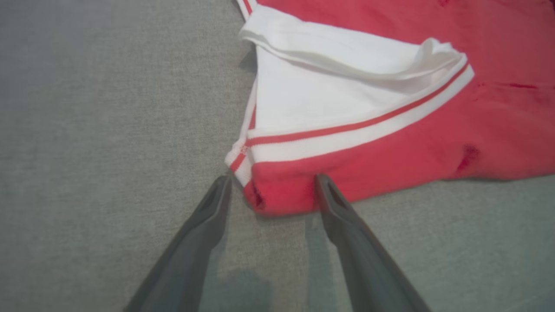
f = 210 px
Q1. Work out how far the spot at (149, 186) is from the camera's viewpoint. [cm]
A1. 10.4

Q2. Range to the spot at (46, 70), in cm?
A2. 11.7

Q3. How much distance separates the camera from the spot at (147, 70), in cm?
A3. 12.6

